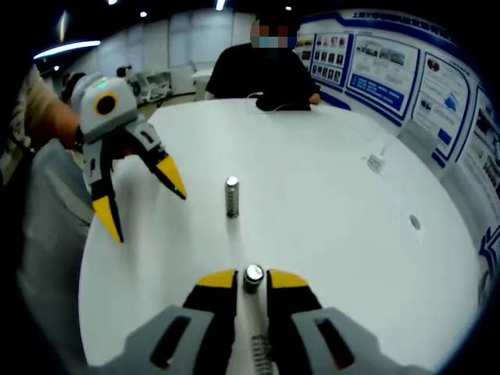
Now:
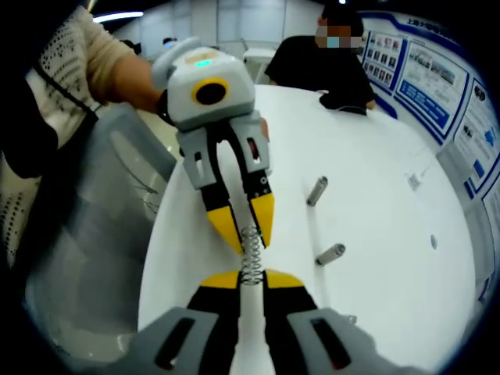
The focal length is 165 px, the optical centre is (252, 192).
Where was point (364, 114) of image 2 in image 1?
[307, 109]
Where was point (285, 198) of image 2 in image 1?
[202, 214]
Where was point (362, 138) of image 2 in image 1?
[305, 132]
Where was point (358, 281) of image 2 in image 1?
hidden
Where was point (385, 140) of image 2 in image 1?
[334, 130]
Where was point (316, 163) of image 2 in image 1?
[243, 168]
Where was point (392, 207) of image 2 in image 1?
[351, 198]
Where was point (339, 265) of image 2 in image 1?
hidden
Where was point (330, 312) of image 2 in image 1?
on the gripper
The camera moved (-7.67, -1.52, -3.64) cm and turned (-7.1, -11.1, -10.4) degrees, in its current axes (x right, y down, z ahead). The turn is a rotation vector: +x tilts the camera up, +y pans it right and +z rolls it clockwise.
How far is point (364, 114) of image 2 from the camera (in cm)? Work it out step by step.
In image 1: (307, 109)
Lens distortion: too large to triangulate
Depth ~ 51.0 cm
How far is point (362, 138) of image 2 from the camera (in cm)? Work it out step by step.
In image 1: (305, 132)
Lens distortion: too large to triangulate
Depth ~ 38.9 cm
